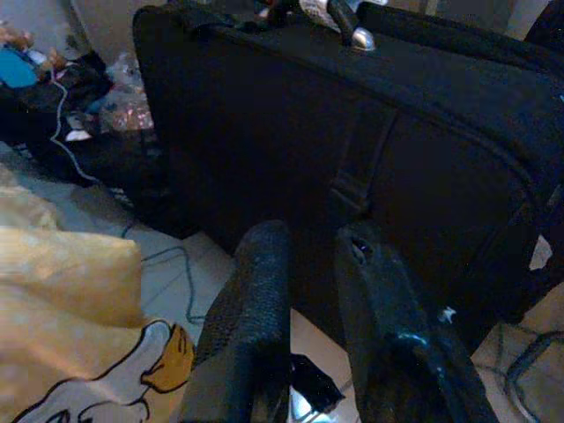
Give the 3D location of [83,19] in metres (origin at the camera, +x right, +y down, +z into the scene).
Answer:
(-0.678, -0.646, 1.199)

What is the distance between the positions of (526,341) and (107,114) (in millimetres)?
1132

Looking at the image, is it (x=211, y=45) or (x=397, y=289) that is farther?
(x=211, y=45)

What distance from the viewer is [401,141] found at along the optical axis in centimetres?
36.5

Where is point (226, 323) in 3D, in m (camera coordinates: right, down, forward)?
(-0.010, 0.019, 0.061)

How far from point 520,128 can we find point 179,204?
0.77 metres

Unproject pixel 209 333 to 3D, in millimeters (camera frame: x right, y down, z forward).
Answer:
(-13, 21, 62)

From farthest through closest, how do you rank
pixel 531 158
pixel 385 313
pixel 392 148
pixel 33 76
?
pixel 33 76 → pixel 392 148 → pixel 531 158 → pixel 385 313

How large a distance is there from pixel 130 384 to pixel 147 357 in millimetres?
37

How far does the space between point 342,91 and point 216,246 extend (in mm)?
686

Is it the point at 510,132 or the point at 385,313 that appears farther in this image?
the point at 510,132

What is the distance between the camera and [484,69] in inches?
15.36

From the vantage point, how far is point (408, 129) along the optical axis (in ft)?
1.17

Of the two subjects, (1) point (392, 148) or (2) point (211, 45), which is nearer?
(1) point (392, 148)

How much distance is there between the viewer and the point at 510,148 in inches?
12.52

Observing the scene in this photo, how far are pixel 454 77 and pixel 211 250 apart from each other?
2.452ft

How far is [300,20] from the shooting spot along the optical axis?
49.3cm

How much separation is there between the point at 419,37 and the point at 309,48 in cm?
14.2

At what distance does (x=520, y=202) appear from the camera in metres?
0.32

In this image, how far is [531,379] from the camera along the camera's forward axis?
2.475 feet

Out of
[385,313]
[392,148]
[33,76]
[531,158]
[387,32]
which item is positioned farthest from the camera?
[33,76]

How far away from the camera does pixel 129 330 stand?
44.7cm

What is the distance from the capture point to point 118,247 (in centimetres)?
42.7
